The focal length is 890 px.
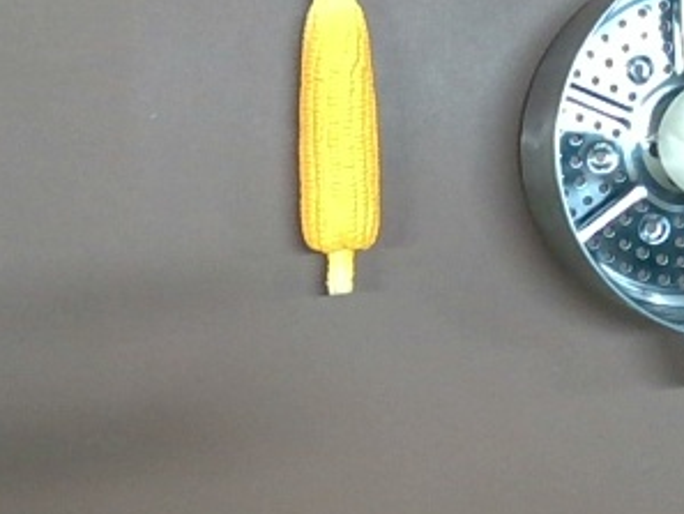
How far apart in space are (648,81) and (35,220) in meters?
0.41

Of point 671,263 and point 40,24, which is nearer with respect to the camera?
point 40,24

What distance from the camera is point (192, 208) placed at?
1.946 feet

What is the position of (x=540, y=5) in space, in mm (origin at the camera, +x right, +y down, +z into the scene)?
(127, -162, 594)

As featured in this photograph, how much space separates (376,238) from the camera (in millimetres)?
604

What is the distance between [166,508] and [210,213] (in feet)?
0.69

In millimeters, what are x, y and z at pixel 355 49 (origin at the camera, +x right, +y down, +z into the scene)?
(8, -127, 559)

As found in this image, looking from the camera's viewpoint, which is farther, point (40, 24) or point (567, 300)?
point (567, 300)

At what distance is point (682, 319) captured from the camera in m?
0.58

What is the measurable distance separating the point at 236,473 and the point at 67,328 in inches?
6.04

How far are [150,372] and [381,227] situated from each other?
0.18 metres

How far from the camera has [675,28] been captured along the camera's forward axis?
60.1cm

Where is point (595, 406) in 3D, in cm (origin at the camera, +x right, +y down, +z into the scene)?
(17.6, 10.5, 62.6)

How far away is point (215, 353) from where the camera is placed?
60.4cm

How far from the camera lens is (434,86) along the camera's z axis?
0.60 metres

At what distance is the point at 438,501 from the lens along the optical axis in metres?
0.63

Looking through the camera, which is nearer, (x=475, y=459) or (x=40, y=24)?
(x=40, y=24)

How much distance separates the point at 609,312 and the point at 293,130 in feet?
0.81

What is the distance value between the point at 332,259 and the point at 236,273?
70mm

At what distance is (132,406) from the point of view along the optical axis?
1.982 ft

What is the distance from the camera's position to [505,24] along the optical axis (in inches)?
23.39
